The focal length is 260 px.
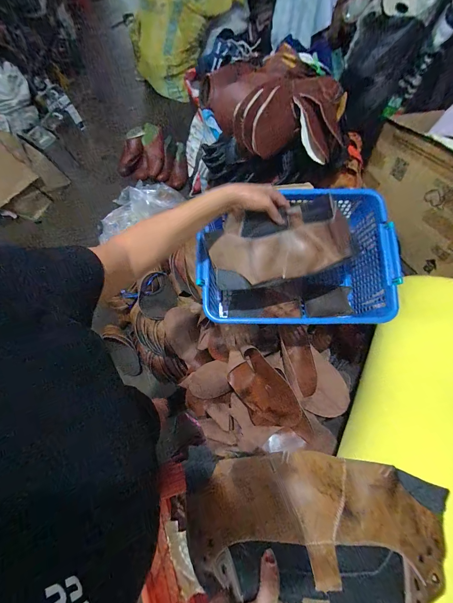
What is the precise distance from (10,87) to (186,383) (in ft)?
5.91

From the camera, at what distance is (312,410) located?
2.192 feet

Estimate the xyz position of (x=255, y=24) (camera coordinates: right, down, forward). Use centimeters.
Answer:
(18.7, -179.8, 168.8)

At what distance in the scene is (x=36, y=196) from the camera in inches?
57.60

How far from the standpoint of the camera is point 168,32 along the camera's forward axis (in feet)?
4.71

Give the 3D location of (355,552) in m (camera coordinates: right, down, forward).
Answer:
(0.154, 0.298, 0.310)

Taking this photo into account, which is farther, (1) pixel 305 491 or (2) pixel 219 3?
(2) pixel 219 3

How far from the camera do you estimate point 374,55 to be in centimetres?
76.8

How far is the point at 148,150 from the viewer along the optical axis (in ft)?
4.73

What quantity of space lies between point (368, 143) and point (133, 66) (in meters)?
1.56

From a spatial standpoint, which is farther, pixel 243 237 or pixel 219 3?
pixel 219 3

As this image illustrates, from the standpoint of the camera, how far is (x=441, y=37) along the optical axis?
0.71m

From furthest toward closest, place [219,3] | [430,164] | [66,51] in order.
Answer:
1. [66,51]
2. [219,3]
3. [430,164]

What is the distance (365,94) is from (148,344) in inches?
47.75

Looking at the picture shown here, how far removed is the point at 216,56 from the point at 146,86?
792mm

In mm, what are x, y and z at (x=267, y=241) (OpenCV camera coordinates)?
(82, -121, 527)

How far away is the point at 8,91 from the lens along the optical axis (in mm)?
1391

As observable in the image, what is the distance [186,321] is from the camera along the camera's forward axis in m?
1.03

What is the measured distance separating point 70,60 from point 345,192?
6.406 feet

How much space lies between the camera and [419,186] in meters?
0.83

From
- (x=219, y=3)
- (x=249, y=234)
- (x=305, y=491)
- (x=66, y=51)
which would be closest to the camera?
(x=305, y=491)

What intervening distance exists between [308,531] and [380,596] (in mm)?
91
